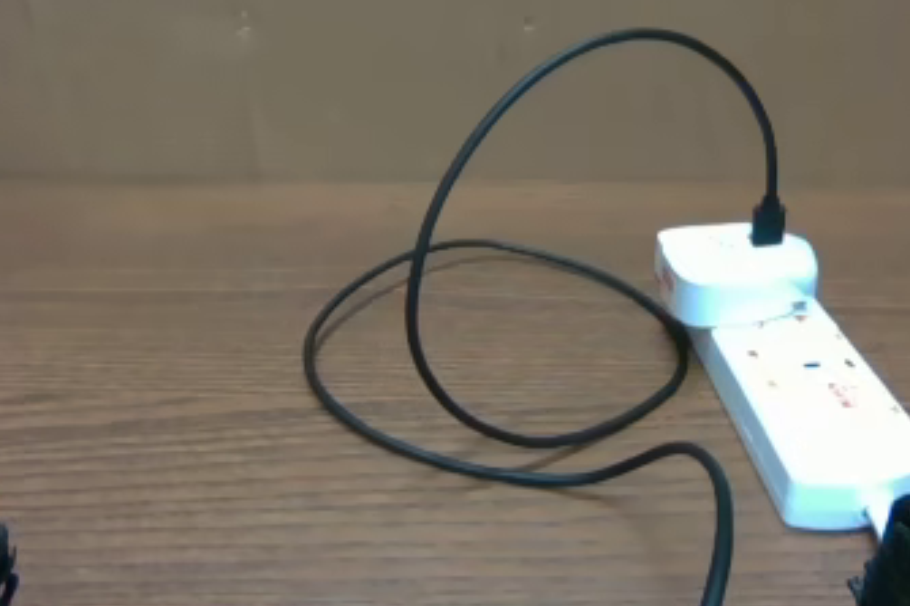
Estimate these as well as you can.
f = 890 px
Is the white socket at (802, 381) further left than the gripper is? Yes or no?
no

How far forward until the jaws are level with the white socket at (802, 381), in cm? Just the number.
23.9

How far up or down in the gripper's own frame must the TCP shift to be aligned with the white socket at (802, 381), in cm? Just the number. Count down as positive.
14.5

